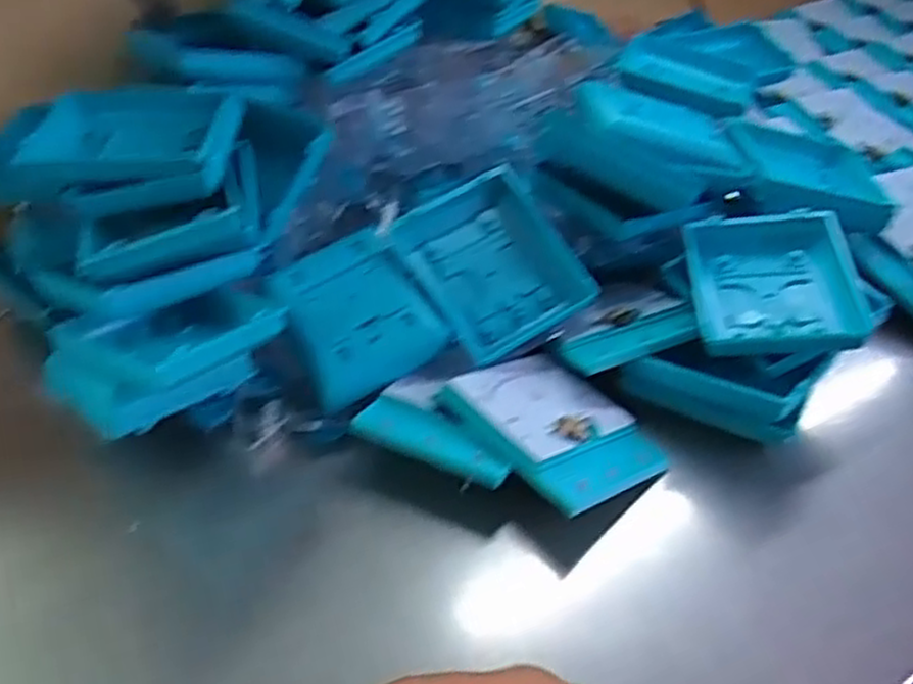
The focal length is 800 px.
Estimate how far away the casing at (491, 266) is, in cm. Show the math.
Edge pixels: (441, 195), (542, 334)
Real span ~ 11.6 cm
Span in the image = sqrt((542 - 441)**2 + (334 - 195)**2) = 172 px
Depth = focal length * real span / span in the image = 800 * 11.6 / 172 = 54.0 cm
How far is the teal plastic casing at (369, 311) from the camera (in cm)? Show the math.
Edge pixels: (316, 251), (386, 386)
Real span ~ 9.8 cm
Span in the image = sqrt((386 - 316)**2 + (386 - 251)**2) = 152 px
Depth = focal length * real span / span in the image = 800 * 9.8 / 152 = 51.6 cm
